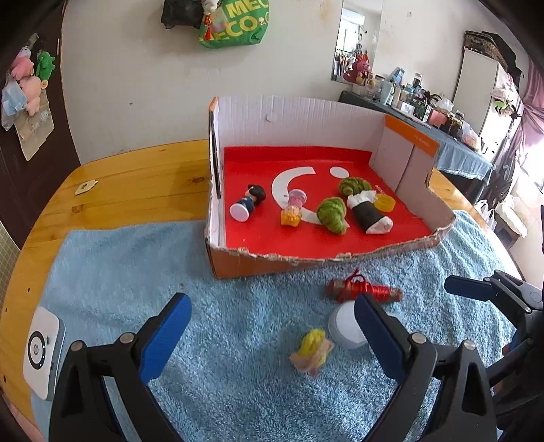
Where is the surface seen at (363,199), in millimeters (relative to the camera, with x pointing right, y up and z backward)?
(109, 43, -232)

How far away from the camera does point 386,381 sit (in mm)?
117

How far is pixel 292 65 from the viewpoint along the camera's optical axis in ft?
3.005

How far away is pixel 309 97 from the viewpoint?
3.583 feet

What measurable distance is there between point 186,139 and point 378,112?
1183mm

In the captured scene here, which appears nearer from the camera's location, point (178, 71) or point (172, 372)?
point (172, 372)

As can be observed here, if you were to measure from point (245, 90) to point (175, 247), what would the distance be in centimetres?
117.6

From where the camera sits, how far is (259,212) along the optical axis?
0.763ft

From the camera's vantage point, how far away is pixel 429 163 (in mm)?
216

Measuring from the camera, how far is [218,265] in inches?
6.19

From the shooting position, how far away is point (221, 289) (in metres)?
0.168

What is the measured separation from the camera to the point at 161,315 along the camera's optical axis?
0.082m

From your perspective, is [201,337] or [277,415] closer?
[277,415]

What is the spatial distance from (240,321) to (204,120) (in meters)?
1.256

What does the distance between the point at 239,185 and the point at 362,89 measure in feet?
4.108

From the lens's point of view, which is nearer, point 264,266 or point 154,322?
point 154,322

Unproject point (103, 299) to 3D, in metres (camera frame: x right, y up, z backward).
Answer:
(-0.160, -0.060, -0.142)

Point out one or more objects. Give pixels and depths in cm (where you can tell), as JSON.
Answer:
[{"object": "red thread spool", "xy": [366, 290]}, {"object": "small yellow-pink toy", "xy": [310, 351], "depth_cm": 12.4}, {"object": "torn cardboard box", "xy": [272, 262], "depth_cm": 14.6}, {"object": "white lid", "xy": [345, 324], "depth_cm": 14.3}, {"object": "small tag", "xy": [85, 186]}]
